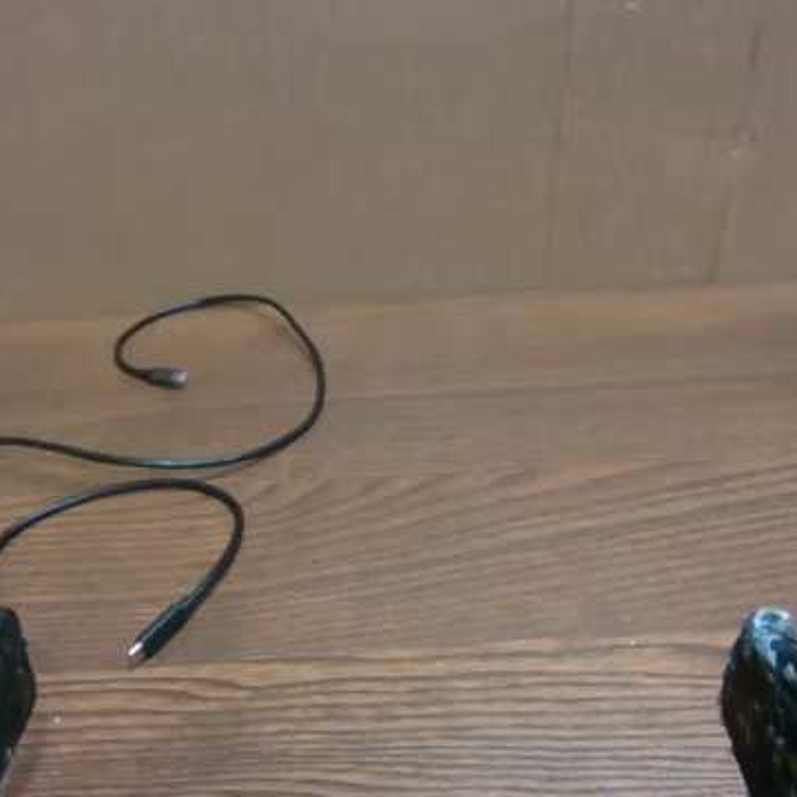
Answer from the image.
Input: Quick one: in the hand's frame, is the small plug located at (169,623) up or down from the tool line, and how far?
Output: down by 0.151 metres
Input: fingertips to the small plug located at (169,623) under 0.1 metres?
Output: no
